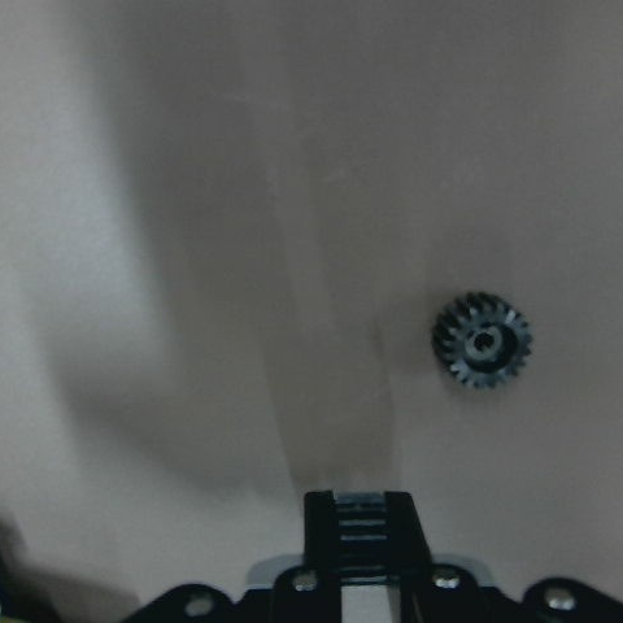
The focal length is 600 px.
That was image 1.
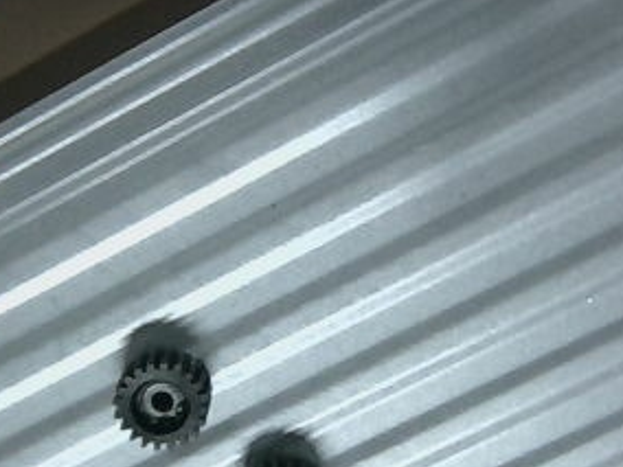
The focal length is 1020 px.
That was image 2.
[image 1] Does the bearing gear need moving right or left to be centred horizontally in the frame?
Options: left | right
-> left
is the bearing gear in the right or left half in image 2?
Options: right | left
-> left
